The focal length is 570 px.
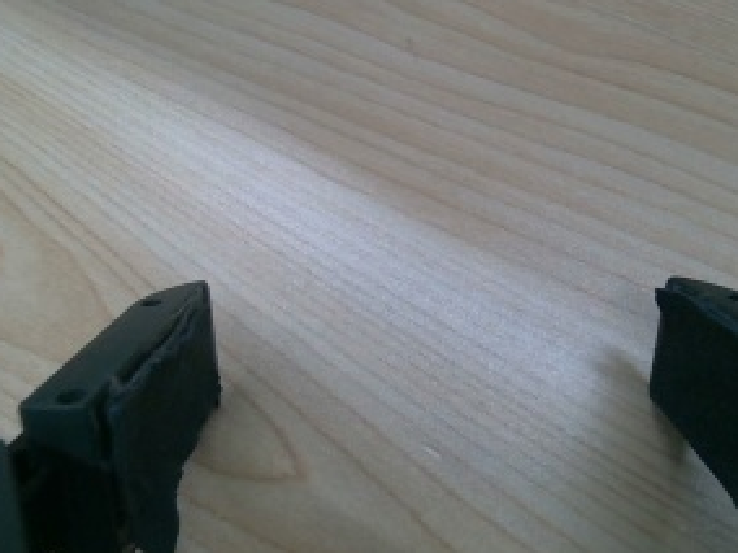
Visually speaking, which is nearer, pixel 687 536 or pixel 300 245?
pixel 687 536

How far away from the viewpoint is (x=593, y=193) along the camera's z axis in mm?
122

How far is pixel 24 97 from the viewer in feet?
0.463

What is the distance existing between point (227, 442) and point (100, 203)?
62 mm

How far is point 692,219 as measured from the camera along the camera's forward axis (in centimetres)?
11.8

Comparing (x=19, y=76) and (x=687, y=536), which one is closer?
(x=687, y=536)

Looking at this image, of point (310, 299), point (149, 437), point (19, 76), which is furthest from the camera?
point (19, 76)

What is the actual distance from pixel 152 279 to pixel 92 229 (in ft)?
0.064

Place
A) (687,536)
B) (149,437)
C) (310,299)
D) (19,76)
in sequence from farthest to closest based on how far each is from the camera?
(19,76)
(310,299)
(687,536)
(149,437)

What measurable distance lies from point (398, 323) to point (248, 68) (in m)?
0.079

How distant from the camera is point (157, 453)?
68mm

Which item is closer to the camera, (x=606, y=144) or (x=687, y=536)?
(x=687, y=536)

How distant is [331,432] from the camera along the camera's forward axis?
0.329ft

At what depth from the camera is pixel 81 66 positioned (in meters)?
0.146

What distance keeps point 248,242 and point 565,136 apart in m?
0.076

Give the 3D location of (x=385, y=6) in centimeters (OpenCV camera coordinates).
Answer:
(0.5, -7.4, 15.3)

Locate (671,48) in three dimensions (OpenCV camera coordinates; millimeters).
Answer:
(79, -60, 143)

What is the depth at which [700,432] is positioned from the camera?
0.076m

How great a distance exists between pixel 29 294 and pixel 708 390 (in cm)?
12.2

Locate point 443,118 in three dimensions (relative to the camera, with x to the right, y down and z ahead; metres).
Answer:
(0.018, -0.038, 0.134)

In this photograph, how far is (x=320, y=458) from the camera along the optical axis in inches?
3.87

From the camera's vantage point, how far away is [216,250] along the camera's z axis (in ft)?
0.389

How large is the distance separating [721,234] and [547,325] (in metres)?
0.045
